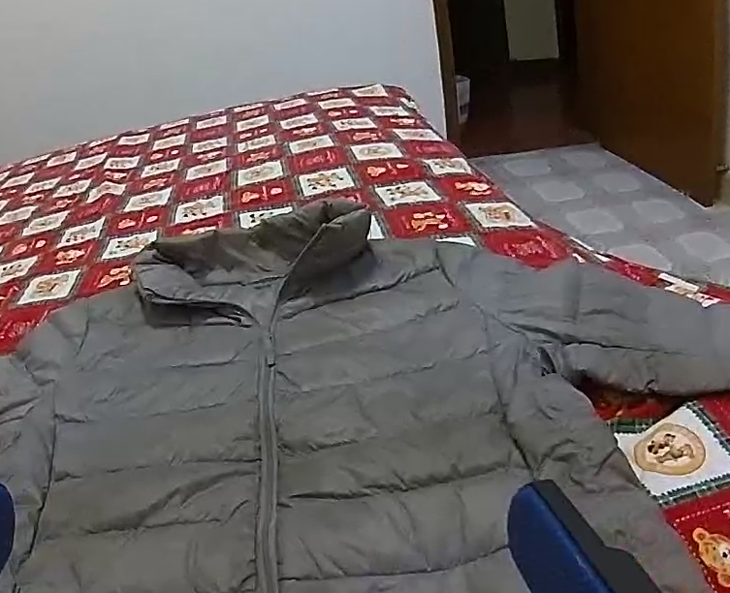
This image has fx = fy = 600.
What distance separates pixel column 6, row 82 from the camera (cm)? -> 216.7
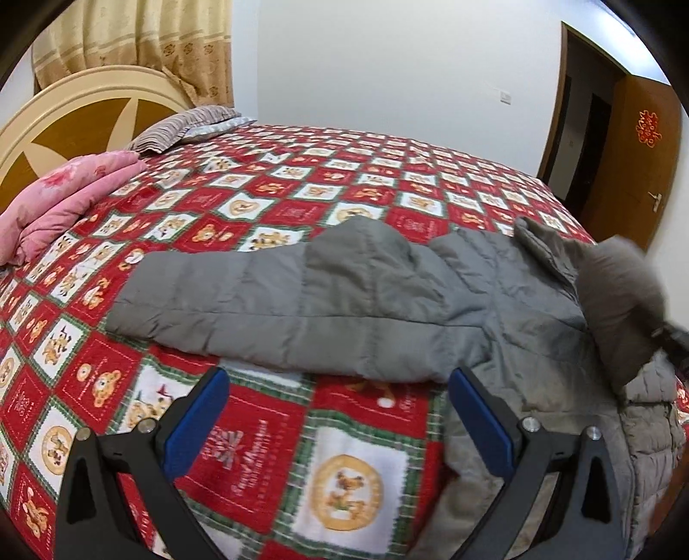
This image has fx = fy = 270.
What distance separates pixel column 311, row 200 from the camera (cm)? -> 46.3
